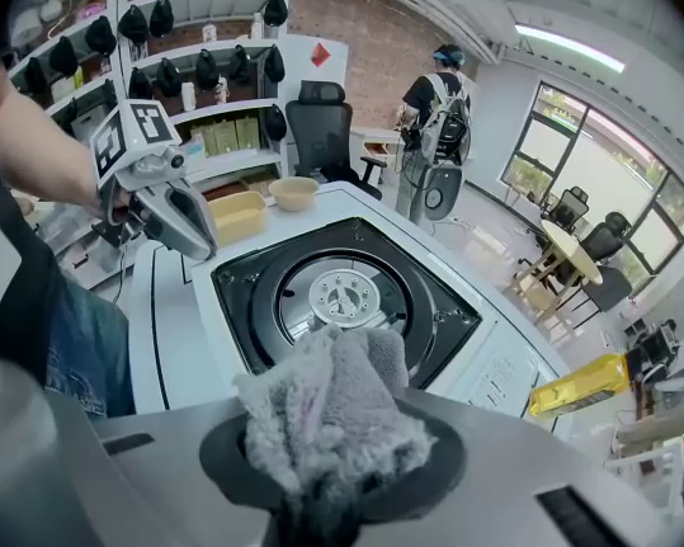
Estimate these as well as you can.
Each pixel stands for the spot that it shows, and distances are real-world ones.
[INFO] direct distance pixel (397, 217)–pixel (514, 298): 6.2 ft.
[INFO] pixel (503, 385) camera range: 0.7 ft.
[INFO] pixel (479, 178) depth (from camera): 11.2 ft.
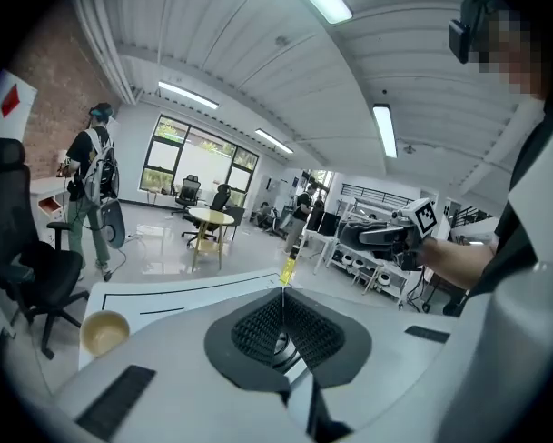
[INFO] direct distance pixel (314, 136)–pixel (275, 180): 8.2 ft.
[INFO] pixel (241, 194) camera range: 17.4 ft.
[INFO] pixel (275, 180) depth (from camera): 17.4 ft.
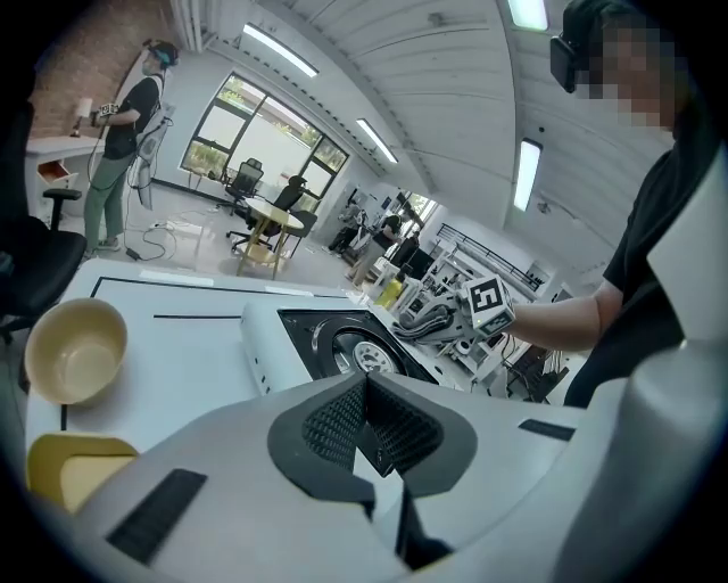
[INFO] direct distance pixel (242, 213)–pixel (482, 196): 13.9 ft.
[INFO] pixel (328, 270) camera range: 10.9 ft.
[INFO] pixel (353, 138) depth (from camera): 12.2 ft.
